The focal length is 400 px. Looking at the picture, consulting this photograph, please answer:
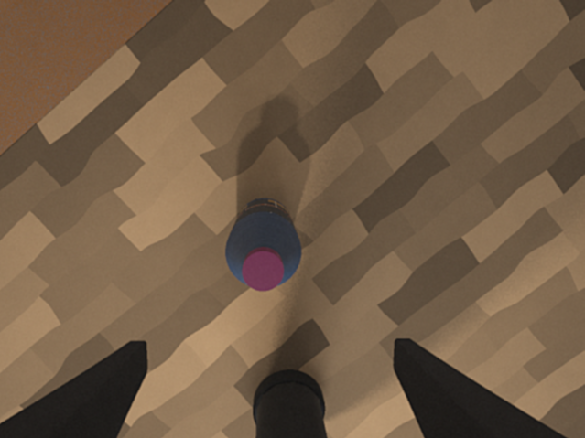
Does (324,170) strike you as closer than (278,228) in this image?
No

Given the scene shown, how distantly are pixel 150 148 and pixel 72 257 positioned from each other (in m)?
0.156

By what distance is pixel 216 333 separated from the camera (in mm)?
488

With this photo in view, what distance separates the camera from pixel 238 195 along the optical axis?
1.517ft

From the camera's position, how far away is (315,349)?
50.0 cm

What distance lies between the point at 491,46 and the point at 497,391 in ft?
1.416

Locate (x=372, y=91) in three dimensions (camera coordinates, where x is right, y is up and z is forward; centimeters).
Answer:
(9.0, 14.4, 45.3)

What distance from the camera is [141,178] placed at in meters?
0.453

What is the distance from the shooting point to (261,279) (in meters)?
0.289

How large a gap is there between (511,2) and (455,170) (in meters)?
0.194

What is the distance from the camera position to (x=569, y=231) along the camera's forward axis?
49.6cm

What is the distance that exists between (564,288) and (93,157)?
1.939 ft

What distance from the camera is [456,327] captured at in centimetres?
50.7

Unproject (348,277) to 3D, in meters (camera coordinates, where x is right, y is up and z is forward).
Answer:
(0.068, -0.071, 0.487)

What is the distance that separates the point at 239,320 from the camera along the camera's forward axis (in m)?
0.487

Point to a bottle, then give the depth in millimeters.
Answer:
[264, 239], 313 millimeters

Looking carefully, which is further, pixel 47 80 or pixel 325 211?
pixel 47 80
